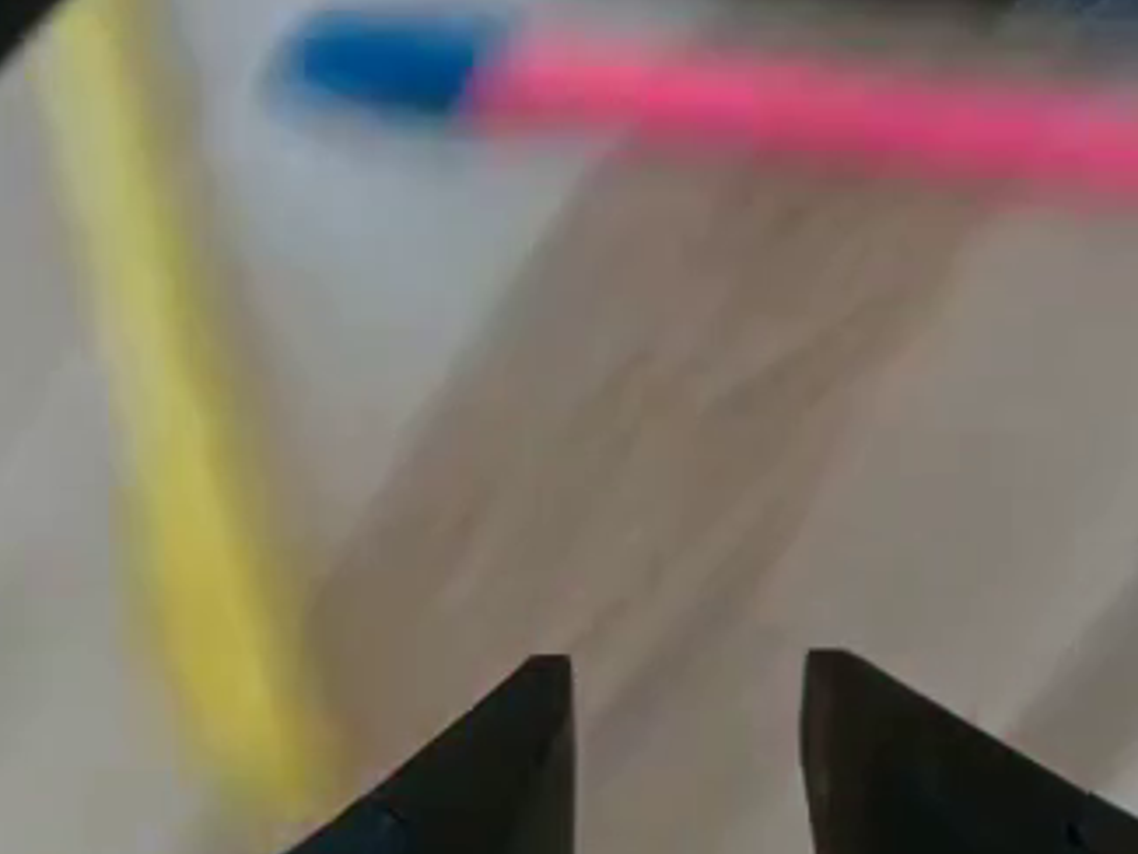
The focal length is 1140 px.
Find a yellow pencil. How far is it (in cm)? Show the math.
Position in the image: (183, 428)
Endpoints: (116, 424), (256, 393)
Size in pixels = √((256 − 116)² + (424 − 393)²) = 143 px
Physical size ≈ 1.9 cm
Distance from the camera = focal length × physical size / size in pixels = 1140 × 1.9 / 143 = 15.1 cm
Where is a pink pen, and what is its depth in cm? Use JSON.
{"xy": [1045, 113], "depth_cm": 13.7}
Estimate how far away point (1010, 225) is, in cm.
14.0
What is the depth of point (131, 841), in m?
0.157
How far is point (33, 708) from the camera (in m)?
0.154
